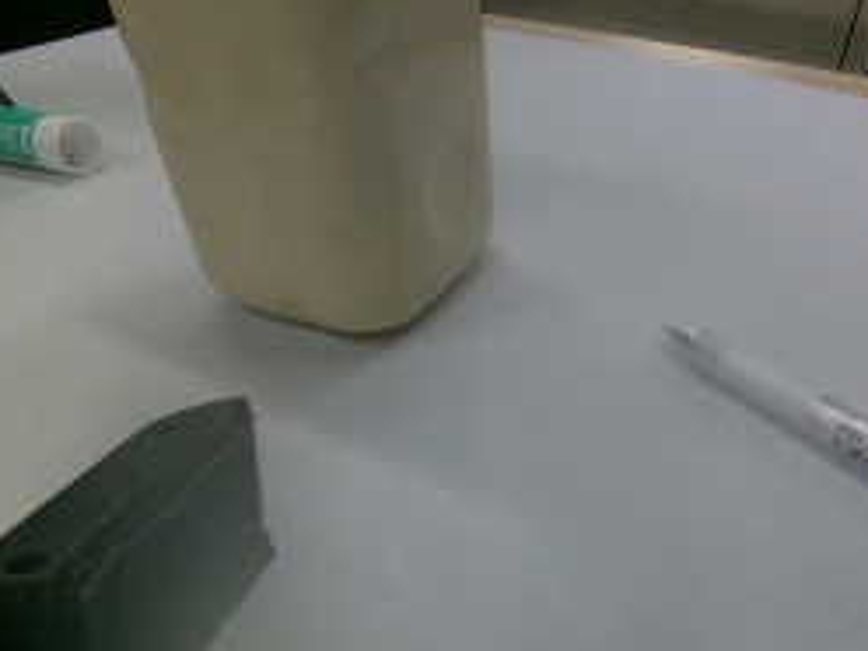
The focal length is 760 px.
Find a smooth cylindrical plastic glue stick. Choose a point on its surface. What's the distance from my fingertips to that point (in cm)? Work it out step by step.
Where the fingertips would meet: at (594, 421), depth ≈ 11.2 cm
Smooth cylindrical plastic glue stick: at (12, 134), depth ≈ 33.0 cm
Forward = object depth - fingertip depth = 33.0 - 11.2 = 21.8 cm
Right of the fingertips ≈ -23.7 cm
Down from the fingertips ≈ -11.2 cm
Total distance = √(forward² + right² + down²) = √(21.8² + (-23.7)² + (-11.2)²) = 34.1 cm
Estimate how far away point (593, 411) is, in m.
0.209
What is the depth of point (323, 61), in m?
0.176
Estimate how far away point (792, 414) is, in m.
0.199
